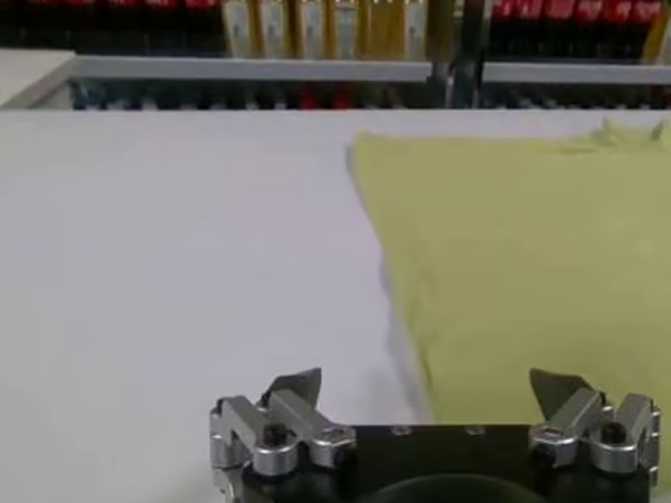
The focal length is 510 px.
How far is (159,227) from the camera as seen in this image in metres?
0.421

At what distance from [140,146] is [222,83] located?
756 mm

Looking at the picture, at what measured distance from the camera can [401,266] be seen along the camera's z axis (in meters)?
0.371

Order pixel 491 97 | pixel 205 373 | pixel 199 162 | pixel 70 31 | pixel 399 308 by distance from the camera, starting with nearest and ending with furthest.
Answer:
pixel 205 373
pixel 399 308
pixel 199 162
pixel 70 31
pixel 491 97

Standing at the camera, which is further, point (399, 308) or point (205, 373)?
point (399, 308)

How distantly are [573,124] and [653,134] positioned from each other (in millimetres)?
96

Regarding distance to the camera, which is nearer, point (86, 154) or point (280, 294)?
point (280, 294)

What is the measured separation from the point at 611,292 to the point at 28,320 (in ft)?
1.232

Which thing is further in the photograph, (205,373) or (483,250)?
(483,250)

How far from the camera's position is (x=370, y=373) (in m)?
0.290

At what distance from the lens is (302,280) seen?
36.3cm

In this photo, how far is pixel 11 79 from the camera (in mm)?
730

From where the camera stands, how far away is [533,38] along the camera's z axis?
1120 mm

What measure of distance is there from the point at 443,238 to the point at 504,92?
109.7cm

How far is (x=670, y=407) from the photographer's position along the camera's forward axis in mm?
257

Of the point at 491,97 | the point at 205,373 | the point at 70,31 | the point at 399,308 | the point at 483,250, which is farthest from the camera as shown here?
the point at 491,97

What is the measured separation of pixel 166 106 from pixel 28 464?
1.129 metres

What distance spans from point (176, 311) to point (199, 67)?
867 mm

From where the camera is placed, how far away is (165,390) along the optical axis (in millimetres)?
285

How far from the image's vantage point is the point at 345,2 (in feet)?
3.461

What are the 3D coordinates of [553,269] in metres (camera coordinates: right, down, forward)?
(0.160, 0.013, 0.359)

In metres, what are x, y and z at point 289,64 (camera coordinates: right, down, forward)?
(-0.092, -0.390, 1.089)

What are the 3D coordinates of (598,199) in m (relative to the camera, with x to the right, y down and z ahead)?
(0.250, -0.049, 0.459)
